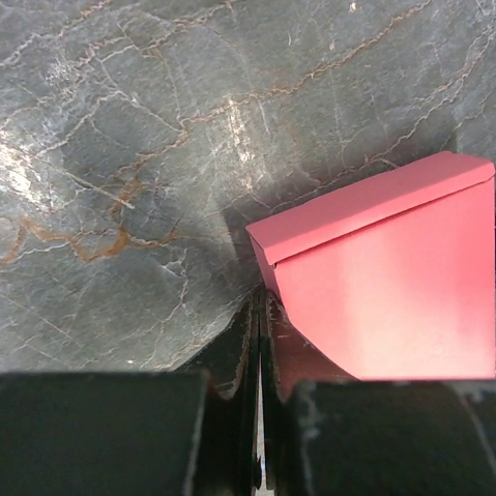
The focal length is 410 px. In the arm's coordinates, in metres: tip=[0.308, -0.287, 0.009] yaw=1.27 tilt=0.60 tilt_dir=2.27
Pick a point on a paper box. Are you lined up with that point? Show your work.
Paper box: pixel (378, 267)
Where the gripper would land if lowered straight down: (256, 297)
Offset right in the picture ≈ 0.031 m
Offset up in the picture ≈ 0.020 m
Picture right, in the arm's axes = (cos(yaw), sin(yaw)) = (cos(1.27), sin(1.27)) = (0.296, 0.955)
Picture up, in the arm's axes = (-sin(yaw), cos(yaw)) = (-0.955, 0.296)
Move = offset right × picture right + offset up × picture up = 0.031 × (0.296, 0.955) + 0.020 × (-0.955, 0.296) = (-0.010, 0.036) m
New position = tip + move = (0.308, -0.287) + (-0.010, 0.036) = (0.298, -0.251) m
Length of the move = √((-0.010)² + 0.036²) = 0.037 m
Lined up (within 0.02 m)? 0.037 ≥ 0.02, so no
